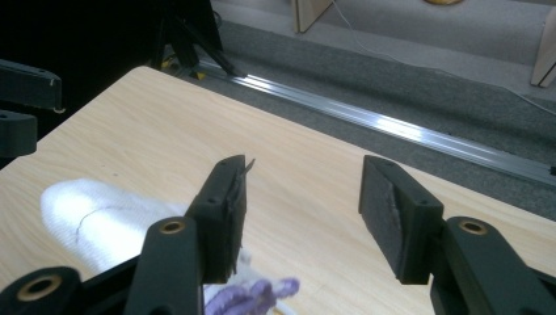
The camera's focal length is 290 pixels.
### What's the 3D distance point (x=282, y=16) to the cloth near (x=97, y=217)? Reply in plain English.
It's about 75.4 inches.

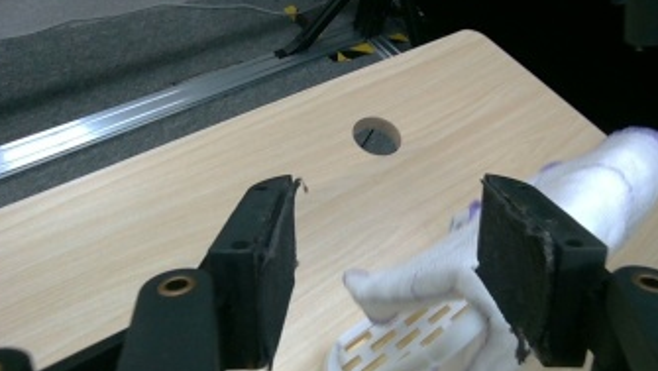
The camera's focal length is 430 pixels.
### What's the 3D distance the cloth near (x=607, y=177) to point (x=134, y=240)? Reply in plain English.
It's about 11.9 inches.

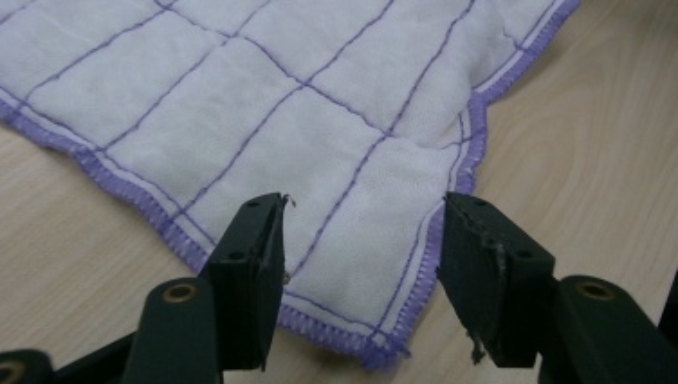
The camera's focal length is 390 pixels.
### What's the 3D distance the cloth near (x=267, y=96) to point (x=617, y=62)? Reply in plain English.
It's about 7.1 inches.

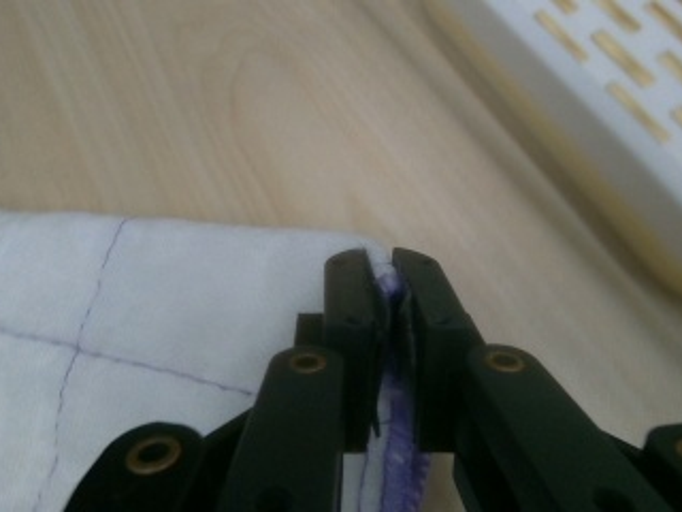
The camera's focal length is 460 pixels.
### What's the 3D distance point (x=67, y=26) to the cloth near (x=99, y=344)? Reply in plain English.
It's about 5.4 inches.

